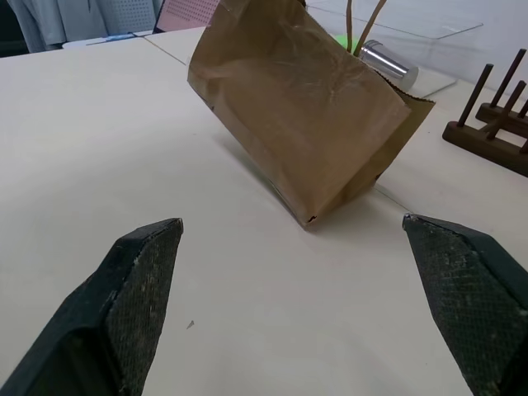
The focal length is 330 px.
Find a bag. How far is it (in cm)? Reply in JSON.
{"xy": [322, 123], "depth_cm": 25.3}
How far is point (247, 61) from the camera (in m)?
0.280
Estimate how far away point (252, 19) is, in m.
0.264
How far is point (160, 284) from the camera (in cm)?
8.4
